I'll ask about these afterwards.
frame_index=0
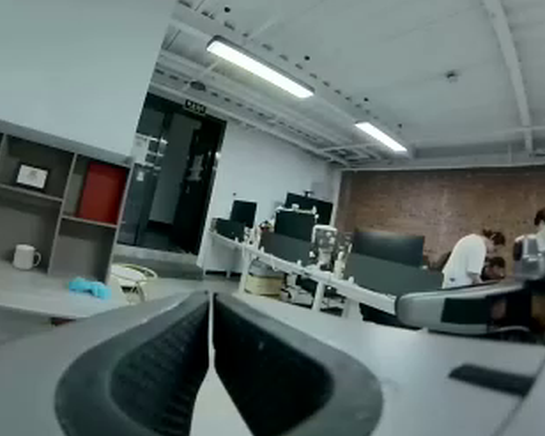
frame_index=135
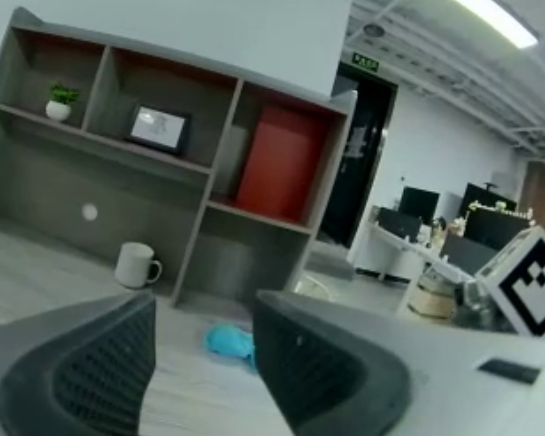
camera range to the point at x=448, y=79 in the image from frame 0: 254 cm
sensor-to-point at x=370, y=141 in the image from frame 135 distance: 377 cm
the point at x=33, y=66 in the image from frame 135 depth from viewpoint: 48 cm
